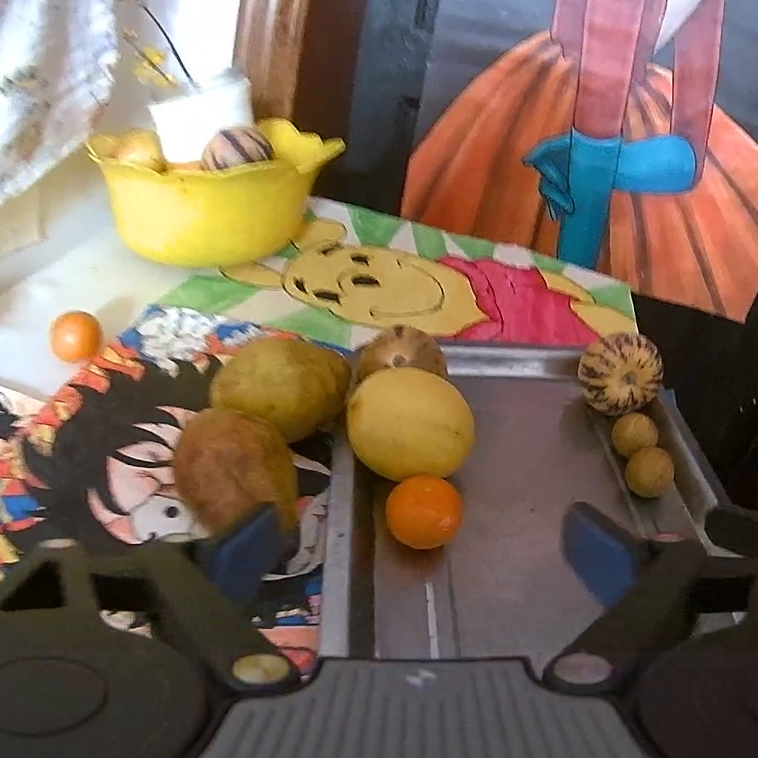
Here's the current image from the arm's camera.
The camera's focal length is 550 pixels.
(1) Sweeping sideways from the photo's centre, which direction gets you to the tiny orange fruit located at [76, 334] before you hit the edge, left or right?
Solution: left
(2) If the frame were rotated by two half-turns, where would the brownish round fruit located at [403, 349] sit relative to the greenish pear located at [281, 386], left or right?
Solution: right
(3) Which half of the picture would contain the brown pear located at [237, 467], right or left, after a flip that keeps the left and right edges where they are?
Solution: left
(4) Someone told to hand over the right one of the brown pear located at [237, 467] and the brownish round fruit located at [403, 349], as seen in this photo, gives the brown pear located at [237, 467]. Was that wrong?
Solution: yes
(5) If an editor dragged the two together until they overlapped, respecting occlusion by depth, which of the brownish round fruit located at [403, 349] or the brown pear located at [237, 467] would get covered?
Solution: the brownish round fruit
